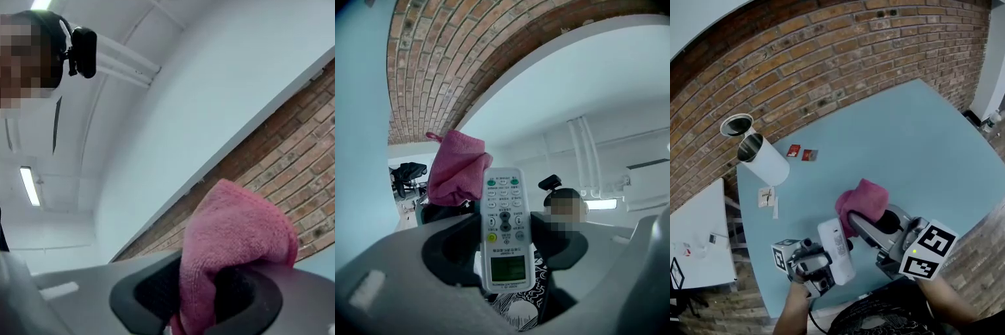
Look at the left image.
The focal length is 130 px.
<question>closest to cam between the bunched pink cloth at (x=231, y=245) and the spot at pixel (x=133, y=124)?</question>
<answer>Closer: the bunched pink cloth at (x=231, y=245)</answer>
<question>closest to cam between the spot at pixel (x=94, y=155) and the spot at pixel (x=120, y=231)?</question>
<answer>Closer: the spot at pixel (x=120, y=231)</answer>
<question>closest to cam between the spot at pixel (x=260, y=228) and the spot at pixel (x=175, y=244)?</question>
<answer>Closer: the spot at pixel (x=260, y=228)</answer>
<question>closest to cam between the spot at pixel (x=107, y=167) and the spot at pixel (x=81, y=202)?</question>
<answer>Closer: the spot at pixel (x=107, y=167)</answer>
<question>how far between the spot at pixel (x=133, y=124) and the bunched pink cloth at (x=231, y=245)</question>
<answer>Around 1.81 meters, point to point.</answer>
